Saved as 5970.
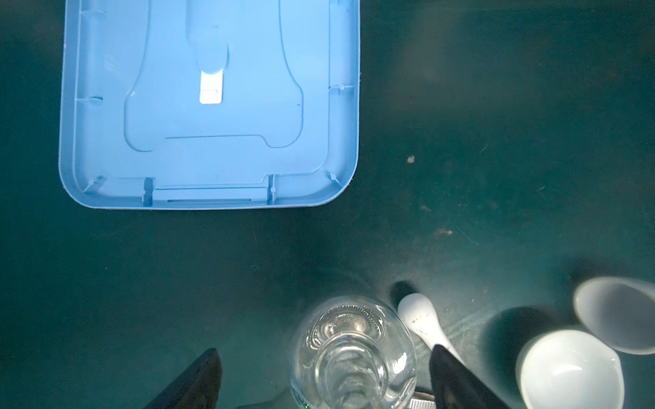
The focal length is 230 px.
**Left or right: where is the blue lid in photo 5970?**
Left

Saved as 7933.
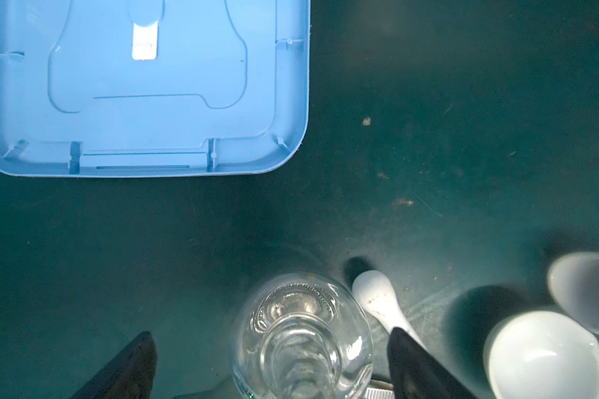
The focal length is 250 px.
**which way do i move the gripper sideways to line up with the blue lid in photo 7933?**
Left

